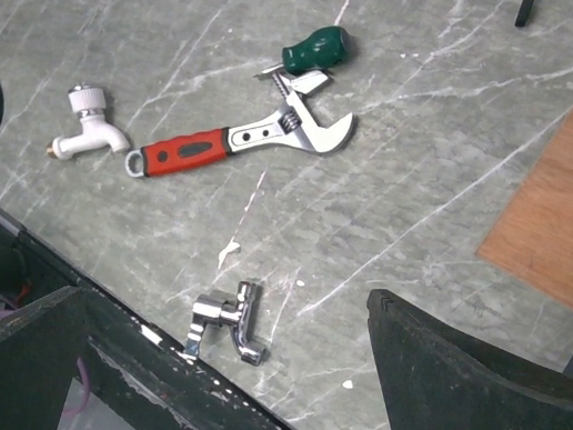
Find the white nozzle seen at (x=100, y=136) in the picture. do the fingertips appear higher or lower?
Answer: In the picture, the fingertips appear lower than the white nozzle seen at (x=100, y=136).
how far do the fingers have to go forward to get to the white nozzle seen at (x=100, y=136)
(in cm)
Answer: Close to 34.7 centimetres.
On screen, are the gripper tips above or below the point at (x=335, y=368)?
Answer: The gripper tips appear above the point at (x=335, y=368) in the photo.
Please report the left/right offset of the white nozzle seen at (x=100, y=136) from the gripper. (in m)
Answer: 0.154 metres to the left to line up with the white nozzle seen at (x=100, y=136).
